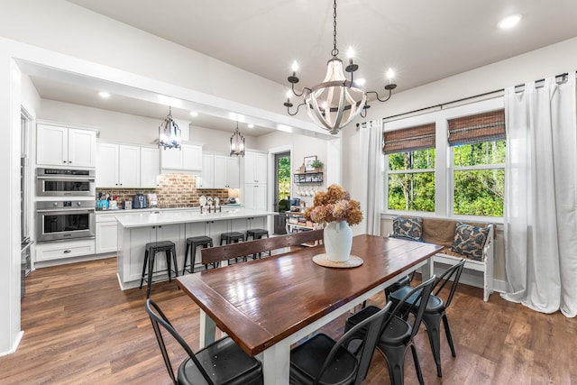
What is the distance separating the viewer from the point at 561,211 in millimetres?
2785

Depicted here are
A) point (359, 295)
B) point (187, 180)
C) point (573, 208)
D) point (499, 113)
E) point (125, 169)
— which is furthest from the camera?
point (187, 180)

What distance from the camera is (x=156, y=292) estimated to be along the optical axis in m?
3.18

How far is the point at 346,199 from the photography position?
1890 millimetres

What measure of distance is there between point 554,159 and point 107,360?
15.5 ft

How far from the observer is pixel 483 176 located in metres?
3.57

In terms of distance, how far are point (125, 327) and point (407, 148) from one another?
14.4 ft

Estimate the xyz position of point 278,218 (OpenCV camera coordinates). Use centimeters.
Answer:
(-28, 71, 689)

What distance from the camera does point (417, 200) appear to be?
421 cm

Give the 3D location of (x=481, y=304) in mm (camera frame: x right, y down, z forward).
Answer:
(2222, 1285, 2932)

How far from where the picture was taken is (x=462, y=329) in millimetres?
2385

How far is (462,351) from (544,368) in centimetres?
51

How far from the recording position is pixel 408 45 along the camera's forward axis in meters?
2.90

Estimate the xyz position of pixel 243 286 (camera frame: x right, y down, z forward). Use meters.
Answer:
(-0.26, 0.54, 1.48)

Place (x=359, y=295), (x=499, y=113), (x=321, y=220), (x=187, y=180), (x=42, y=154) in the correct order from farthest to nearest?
(x=187, y=180), (x=42, y=154), (x=499, y=113), (x=321, y=220), (x=359, y=295)

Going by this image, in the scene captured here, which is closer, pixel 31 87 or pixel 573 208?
pixel 573 208

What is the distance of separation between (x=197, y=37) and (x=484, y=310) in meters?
4.30

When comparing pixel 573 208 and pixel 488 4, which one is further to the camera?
pixel 573 208

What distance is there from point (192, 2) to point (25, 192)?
3.70 m

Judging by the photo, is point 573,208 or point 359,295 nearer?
point 359,295

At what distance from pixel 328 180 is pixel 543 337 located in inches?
142

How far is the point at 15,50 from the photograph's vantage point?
78.5 inches

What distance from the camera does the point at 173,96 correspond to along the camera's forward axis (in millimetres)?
2773
